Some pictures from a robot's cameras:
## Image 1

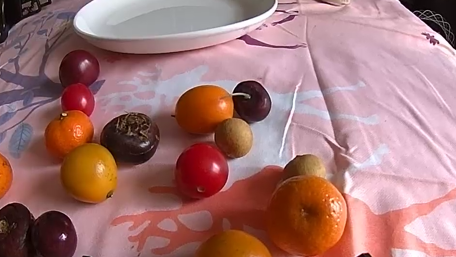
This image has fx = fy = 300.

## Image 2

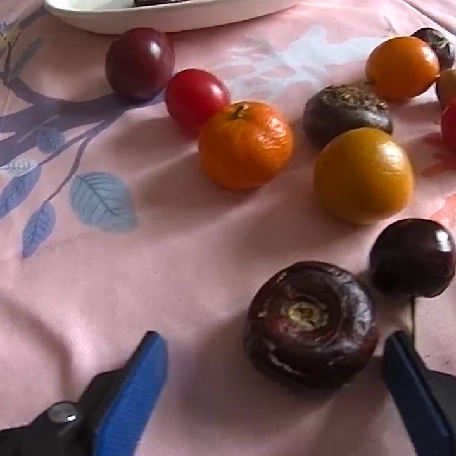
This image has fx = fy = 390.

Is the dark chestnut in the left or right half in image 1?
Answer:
left
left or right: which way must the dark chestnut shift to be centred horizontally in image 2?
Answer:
left
